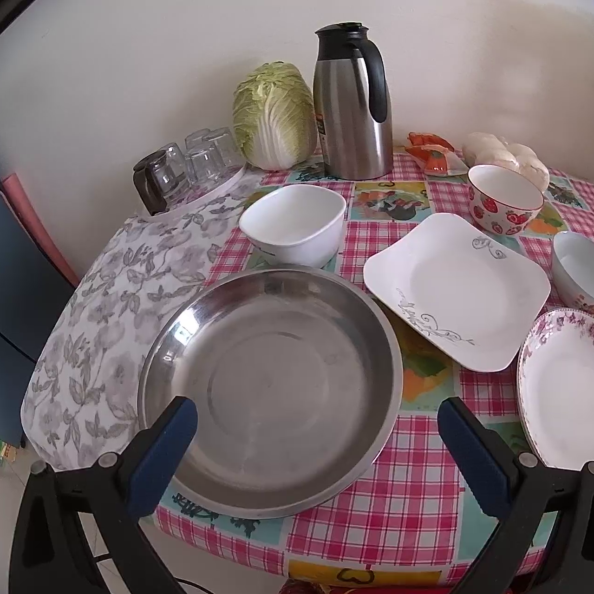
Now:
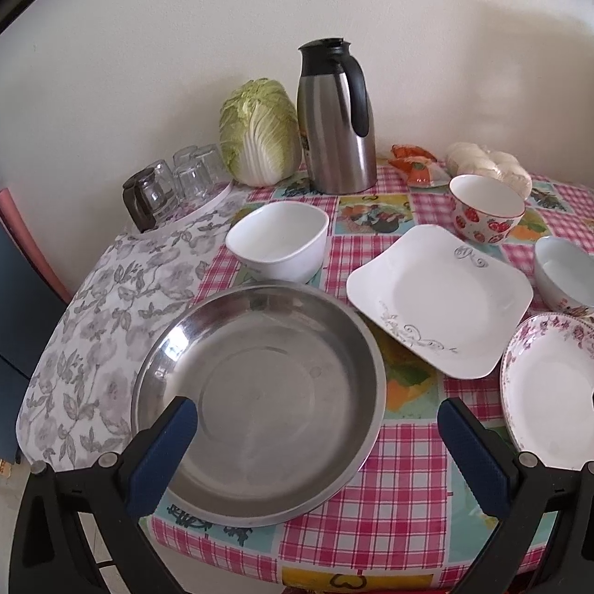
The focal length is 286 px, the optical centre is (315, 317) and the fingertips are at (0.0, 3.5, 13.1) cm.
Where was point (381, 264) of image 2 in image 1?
[398, 250]
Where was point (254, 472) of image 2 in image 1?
[263, 462]
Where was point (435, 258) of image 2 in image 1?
[453, 248]
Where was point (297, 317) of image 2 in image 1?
[312, 303]
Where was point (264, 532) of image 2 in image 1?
[271, 524]
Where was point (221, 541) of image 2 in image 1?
[228, 532]
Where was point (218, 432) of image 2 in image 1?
[228, 419]
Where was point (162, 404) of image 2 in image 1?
[169, 391]
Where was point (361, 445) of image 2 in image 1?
[376, 436]
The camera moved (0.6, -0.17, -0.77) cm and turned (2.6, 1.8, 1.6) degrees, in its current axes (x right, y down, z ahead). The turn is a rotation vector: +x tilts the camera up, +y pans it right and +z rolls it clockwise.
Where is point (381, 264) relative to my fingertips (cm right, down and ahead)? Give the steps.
In image 1: (398, 250)
Lens distortion: small
Without the rotation = (398, 250) rotated by (-2.6, -1.8, -1.6) degrees = (386, 262)
Disparity in x = 386 - 381 = 5 px, too small to triangulate
Depth by eye ≈ 30.7 cm
Right of the camera ≈ 7.3 cm
Down from the camera ≈ -5.9 cm
Offset = (right, down, depth) - fingertips = (7.3, -5.9, 30.7) - (0.0, 3.5, 13.1) = (7.3, -9.4, 17.6) cm
Would closing now pinch that exact spot? no
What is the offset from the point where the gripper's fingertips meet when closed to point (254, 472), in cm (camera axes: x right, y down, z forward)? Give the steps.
In image 1: (263, 462)
Lens distortion: too large to triangulate
Depth by eye ≈ 21.0 cm
Right of the camera ≈ -5.1 cm
Down from the camera ≈ 13.0 cm
Offset = (right, down, depth) - fingertips = (-5.1, 13.0, 21.0) - (0.0, 3.5, 13.1) = (-5.1, 9.5, 7.9) cm
Would closing now pinch that exact spot? no
